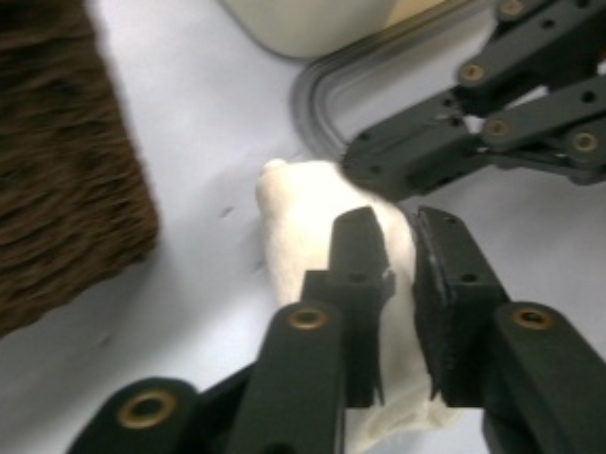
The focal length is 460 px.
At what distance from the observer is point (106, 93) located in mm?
79

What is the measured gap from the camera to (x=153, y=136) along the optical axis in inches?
6.62

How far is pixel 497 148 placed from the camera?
0.114 m

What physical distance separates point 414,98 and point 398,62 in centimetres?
2.0

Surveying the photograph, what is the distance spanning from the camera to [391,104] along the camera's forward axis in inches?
7.68

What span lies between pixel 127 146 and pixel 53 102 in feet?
0.070

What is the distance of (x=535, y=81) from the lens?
127mm

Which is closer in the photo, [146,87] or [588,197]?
[146,87]

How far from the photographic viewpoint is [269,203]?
0.127 meters

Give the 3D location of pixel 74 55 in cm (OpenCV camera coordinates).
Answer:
(-3.3, -2.5, 6.9)

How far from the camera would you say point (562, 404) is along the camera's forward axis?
0.046 m

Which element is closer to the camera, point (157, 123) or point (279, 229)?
point (279, 229)

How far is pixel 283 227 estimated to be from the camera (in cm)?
12.1

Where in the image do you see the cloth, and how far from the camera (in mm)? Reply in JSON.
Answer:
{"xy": [292, 227], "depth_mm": 120}

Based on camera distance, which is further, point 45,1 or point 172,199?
point 172,199

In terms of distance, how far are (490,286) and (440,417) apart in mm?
57

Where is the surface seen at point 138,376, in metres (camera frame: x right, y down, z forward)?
(-0.048, 0.044, 0.140)

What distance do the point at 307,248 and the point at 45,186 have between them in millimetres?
58
